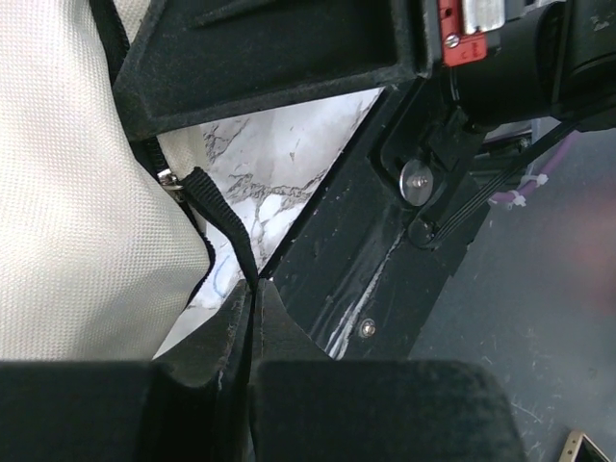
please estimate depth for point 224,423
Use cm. Close to 5.4 centimeters.
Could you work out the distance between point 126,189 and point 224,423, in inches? They're about 3.1 inches apart.
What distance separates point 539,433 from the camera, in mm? The depth is 394 millimeters.
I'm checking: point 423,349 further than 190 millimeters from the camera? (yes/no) yes
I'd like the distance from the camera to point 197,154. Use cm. Somewhere near 14.2 centimeters.
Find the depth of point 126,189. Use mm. I'd say 111 millimeters.
